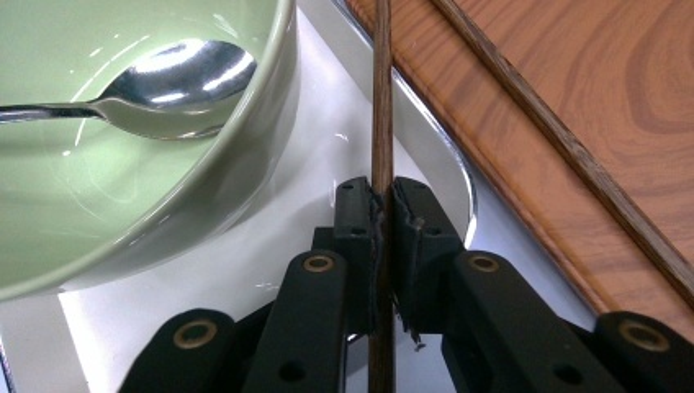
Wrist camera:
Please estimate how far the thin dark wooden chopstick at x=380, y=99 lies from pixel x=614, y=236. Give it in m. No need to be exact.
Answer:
Approximately 0.08 meters.
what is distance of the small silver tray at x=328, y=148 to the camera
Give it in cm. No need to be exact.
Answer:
The small silver tray at x=328, y=148 sits about 13 centimeters away.
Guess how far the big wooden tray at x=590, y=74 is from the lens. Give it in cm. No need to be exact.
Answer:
Somewhere near 12 centimeters.
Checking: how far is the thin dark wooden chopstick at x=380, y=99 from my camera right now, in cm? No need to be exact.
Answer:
Looks like 11 centimeters.
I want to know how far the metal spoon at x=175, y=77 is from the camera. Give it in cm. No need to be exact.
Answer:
Somewhere near 11 centimeters.
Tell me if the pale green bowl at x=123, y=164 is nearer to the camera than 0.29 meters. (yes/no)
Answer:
Yes.
